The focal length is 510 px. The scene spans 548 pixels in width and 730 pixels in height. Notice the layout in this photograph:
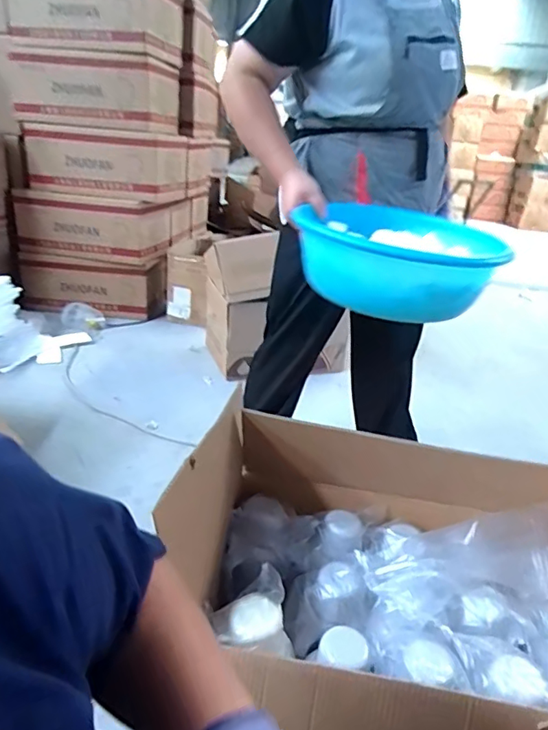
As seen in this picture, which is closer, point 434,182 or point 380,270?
point 380,270

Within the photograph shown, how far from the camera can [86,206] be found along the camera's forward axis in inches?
84.95

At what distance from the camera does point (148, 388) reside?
6.267 feet

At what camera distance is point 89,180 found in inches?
81.22

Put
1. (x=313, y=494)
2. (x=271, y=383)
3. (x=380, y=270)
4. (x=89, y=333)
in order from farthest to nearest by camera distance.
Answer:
1. (x=89, y=333)
2. (x=271, y=383)
3. (x=313, y=494)
4. (x=380, y=270)

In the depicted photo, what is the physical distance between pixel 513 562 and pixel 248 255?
1240 millimetres

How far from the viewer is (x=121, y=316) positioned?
7.699 ft

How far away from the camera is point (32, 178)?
2092 mm

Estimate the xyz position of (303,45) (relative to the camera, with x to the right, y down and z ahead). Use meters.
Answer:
(0.054, -0.591, 0.949)

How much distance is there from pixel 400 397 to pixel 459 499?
45.0cm

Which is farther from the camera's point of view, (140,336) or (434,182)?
(140,336)

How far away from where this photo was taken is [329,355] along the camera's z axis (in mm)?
2041

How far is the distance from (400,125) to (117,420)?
47.90 inches

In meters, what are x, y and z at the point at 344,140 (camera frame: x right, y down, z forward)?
(0.140, -0.443, 1.010)

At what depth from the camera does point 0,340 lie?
6.390ft

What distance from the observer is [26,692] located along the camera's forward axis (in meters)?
0.21

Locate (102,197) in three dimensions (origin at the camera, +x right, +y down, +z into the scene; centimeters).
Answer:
(-71.1, -69.2, 211.9)

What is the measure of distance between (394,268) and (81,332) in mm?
1748

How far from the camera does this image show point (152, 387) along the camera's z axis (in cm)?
191.4

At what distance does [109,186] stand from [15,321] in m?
0.66

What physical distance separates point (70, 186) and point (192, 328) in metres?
0.77

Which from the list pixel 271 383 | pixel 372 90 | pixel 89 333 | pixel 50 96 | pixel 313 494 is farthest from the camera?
pixel 89 333

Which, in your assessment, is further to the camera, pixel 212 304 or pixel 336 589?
pixel 212 304
